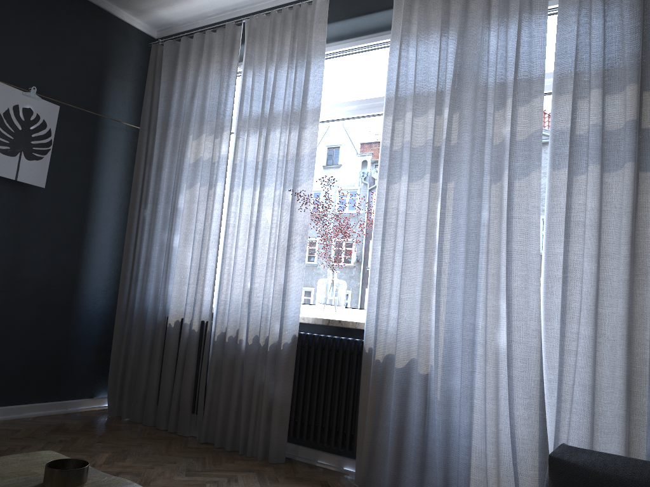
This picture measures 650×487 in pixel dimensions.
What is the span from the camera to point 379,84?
362 centimetres

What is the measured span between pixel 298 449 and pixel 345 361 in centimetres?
68

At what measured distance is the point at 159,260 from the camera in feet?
12.9

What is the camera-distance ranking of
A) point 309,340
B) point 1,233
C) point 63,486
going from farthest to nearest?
point 1,233, point 309,340, point 63,486

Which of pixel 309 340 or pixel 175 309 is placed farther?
pixel 175 309

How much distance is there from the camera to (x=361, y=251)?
3522mm

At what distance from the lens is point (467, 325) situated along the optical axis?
2.64m

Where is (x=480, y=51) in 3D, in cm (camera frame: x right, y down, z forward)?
(78, -101, 281)

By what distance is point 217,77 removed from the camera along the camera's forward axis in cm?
389

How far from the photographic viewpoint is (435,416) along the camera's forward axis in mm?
2668

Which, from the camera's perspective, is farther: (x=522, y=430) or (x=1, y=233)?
(x=1, y=233)

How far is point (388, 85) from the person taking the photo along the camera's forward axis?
10.3ft

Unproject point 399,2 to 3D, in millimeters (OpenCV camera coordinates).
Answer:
(418, -1405, 3156)

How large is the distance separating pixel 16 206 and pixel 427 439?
116 inches

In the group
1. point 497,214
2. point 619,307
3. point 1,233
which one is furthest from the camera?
point 1,233

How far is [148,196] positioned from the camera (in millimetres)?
4159

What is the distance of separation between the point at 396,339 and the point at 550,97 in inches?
60.5

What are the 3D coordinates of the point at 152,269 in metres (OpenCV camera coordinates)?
(-1.24, 0.12, 4.02)

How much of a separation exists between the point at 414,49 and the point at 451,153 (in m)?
0.68

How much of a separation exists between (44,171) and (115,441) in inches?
70.9

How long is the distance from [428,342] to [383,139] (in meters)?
1.13

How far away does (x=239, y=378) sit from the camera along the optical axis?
133 inches

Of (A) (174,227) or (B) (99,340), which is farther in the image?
(B) (99,340)
